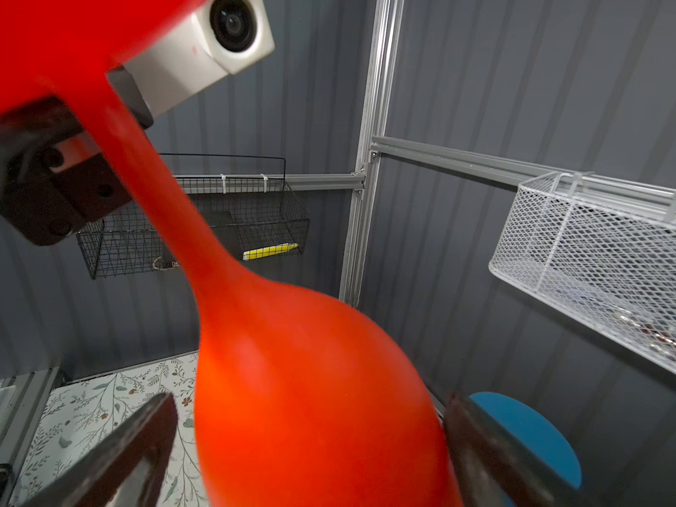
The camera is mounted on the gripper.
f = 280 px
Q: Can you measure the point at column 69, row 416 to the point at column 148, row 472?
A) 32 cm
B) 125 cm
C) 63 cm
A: C) 63 cm
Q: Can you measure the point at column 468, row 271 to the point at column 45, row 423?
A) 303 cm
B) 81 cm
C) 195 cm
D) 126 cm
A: B) 81 cm
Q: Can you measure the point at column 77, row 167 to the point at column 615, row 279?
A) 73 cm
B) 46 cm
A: B) 46 cm
